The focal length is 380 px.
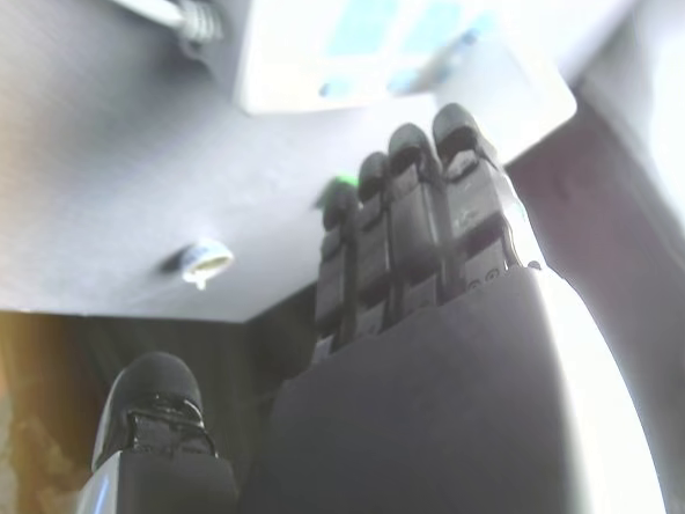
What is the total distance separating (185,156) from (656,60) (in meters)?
0.606

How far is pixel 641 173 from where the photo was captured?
641 millimetres

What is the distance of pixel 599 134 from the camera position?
65.9 centimetres

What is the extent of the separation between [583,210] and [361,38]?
72.0 cm

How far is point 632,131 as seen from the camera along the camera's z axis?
23.45 inches

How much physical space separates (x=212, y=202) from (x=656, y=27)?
1.885ft

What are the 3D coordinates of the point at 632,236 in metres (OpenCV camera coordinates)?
(0.535, -0.038, 0.676)

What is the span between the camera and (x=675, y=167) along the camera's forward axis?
1.868 feet

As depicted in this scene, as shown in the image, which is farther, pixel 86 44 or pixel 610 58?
pixel 610 58

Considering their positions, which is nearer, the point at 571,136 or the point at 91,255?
the point at 91,255

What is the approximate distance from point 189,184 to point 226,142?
3.9 cm

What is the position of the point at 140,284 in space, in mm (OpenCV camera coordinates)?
(-179, 24, 347)

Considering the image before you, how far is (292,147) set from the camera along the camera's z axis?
28.1cm

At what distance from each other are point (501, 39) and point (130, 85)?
0.183m

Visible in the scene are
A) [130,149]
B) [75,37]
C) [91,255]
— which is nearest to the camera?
[75,37]

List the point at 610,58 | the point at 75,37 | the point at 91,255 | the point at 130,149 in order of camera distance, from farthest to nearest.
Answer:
the point at 610,58 > the point at 91,255 > the point at 130,149 > the point at 75,37

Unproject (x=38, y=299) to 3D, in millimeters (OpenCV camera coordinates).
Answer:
(-210, 29, 270)

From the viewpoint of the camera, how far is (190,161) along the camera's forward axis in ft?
0.752

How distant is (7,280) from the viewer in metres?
0.233

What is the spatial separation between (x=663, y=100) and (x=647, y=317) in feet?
1.222

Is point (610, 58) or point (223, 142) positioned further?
point (610, 58)

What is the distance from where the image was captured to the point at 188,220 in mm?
291

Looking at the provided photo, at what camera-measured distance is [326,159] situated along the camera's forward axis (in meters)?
0.331
